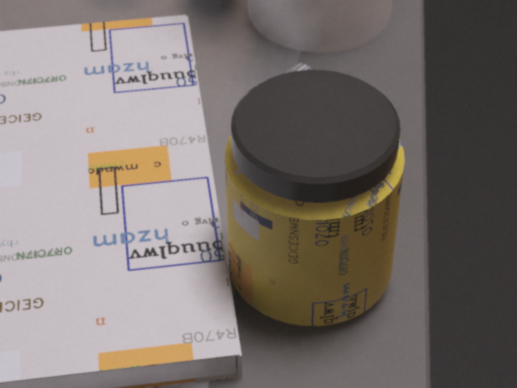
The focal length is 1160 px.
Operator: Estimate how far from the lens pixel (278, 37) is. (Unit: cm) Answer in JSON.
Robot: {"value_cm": 68.6}
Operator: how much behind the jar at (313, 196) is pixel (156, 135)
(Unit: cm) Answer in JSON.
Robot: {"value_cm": 13.1}
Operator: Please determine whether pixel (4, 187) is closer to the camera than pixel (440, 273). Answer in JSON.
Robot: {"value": true}
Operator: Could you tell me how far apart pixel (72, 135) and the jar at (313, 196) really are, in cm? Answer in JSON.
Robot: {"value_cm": 18.1}
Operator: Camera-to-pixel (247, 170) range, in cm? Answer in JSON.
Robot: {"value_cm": 48.7}
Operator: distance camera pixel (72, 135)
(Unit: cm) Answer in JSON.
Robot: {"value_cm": 60.8}
